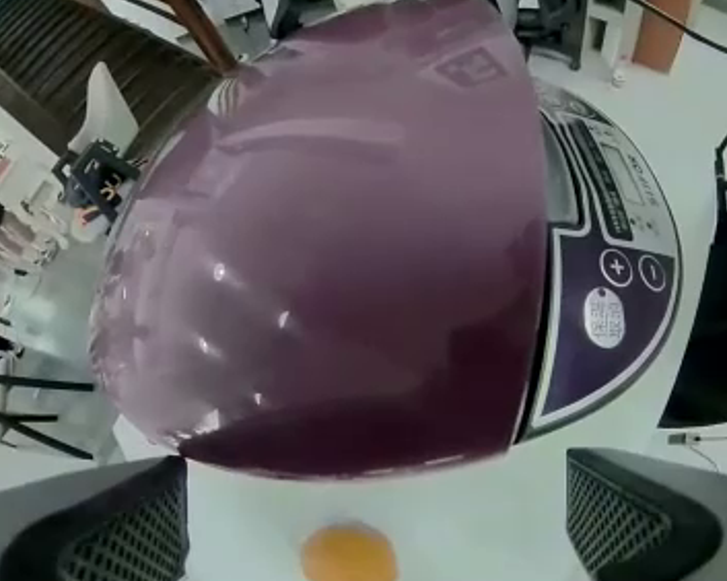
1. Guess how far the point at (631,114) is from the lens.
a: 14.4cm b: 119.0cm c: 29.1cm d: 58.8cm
b: 119.0cm
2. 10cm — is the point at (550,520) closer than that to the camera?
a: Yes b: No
b: No
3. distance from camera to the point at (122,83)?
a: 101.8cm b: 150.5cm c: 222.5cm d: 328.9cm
c: 222.5cm
